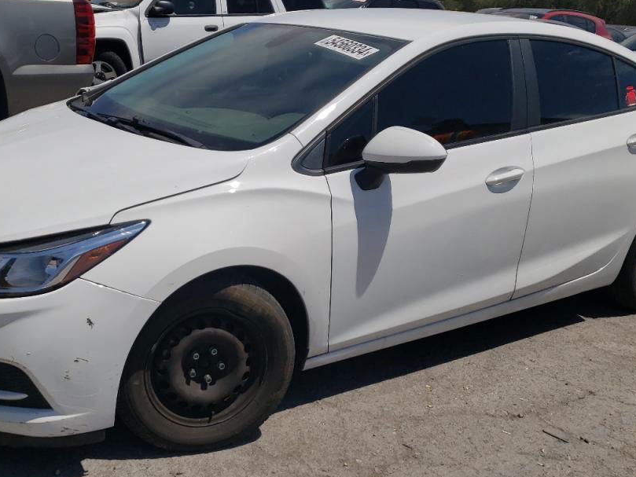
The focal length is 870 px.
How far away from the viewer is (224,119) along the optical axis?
3705mm

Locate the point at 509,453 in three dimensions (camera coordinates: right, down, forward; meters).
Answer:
(0.77, 0.87, 3.60)

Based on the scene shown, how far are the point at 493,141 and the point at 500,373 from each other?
1144 millimetres

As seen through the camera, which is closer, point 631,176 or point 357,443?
point 357,443

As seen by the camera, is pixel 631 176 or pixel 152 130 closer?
pixel 152 130

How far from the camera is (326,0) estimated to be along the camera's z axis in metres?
19.1

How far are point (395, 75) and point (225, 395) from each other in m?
1.53

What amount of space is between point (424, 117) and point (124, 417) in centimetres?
181

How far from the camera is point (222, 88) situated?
3.99 m

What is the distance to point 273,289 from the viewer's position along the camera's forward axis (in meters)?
3.41

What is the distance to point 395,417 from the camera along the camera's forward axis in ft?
12.4

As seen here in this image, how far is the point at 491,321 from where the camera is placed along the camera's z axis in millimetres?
5023

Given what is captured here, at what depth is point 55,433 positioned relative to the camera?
2.92 metres

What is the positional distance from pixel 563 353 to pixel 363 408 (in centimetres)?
135

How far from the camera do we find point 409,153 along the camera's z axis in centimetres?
341

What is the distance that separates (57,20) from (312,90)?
12.6 feet

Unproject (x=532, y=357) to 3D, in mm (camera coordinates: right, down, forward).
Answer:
(1096, 613, 4548)

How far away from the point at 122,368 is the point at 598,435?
6.87 feet

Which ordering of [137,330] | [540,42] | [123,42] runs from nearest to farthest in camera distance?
[137,330] → [540,42] → [123,42]

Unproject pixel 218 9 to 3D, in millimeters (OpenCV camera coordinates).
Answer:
(-1283, -2971, 11212)

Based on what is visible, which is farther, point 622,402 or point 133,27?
point 133,27

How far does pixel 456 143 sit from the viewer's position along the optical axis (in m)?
3.94

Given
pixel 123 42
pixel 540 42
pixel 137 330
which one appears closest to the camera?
pixel 137 330
